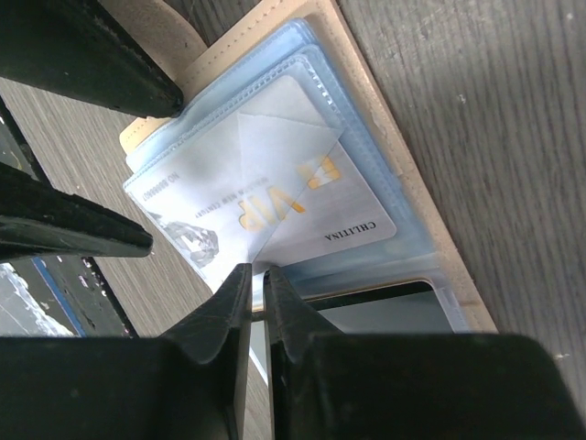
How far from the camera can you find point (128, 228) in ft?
0.335

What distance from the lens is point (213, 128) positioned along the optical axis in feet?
0.408

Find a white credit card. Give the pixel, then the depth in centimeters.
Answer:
(282, 202), 12.6 centimeters

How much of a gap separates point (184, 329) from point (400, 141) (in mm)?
71

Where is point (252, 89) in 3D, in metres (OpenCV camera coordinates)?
(-0.012, -0.037, 0.113)

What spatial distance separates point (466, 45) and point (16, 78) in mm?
124

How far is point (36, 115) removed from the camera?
0.603ft

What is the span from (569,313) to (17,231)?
143mm

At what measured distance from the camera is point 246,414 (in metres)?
0.217

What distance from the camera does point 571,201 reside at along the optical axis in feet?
0.314

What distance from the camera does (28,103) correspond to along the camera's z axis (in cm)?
18.2

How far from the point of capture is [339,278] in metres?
0.133

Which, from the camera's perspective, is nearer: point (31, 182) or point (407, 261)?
point (31, 182)

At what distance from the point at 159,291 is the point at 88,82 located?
0.119 m

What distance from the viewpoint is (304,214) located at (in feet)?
0.411

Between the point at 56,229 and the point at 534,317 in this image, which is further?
the point at 534,317

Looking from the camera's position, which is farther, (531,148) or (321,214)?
(321,214)

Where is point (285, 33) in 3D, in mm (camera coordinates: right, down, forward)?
(-2, -48, 103)
